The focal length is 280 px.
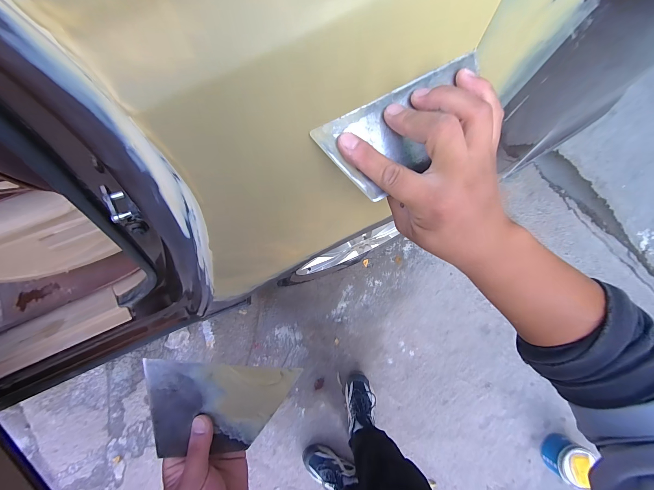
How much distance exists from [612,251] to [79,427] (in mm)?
2301

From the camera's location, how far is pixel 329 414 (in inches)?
42.74

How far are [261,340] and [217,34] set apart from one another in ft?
3.79

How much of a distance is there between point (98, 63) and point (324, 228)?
301mm

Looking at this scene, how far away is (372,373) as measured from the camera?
3.678ft

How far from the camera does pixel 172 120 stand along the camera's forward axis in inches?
6.43

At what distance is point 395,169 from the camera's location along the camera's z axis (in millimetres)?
211

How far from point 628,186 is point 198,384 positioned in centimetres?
179.4

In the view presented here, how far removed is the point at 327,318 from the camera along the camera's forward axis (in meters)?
1.17

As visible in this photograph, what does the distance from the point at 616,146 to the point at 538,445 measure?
4.380 ft

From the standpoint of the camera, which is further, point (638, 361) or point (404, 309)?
point (404, 309)

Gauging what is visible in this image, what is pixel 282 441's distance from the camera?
42.74 inches

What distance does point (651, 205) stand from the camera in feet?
4.01

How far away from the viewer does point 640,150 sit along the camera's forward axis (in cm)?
127.2

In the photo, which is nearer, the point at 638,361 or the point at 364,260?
the point at 638,361

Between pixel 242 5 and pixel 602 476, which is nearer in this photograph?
pixel 242 5

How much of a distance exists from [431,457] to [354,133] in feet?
4.17

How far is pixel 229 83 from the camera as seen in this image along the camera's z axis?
0.528 ft

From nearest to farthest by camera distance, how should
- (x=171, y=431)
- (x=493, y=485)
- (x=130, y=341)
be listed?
(x=171, y=431) < (x=130, y=341) < (x=493, y=485)

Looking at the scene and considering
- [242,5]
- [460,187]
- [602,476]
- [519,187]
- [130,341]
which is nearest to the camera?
[242,5]

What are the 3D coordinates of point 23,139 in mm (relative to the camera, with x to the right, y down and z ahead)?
(-256, -89, 237)

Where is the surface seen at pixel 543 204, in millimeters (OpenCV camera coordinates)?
(954, -178, 1240)

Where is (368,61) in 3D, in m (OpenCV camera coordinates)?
(0.028, -0.123, 0.189)
